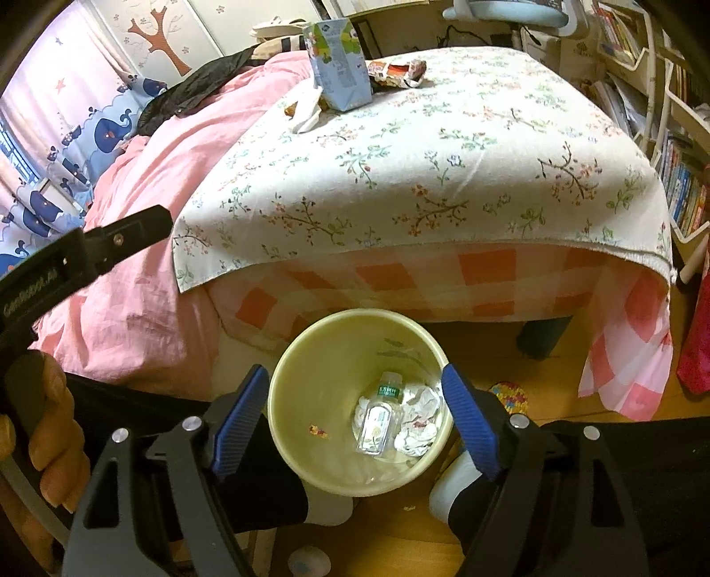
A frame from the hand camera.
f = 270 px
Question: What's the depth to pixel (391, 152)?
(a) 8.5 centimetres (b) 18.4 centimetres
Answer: b

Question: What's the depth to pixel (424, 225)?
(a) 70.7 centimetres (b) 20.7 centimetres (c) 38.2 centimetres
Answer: b

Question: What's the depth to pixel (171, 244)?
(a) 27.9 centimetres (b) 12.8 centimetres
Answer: a

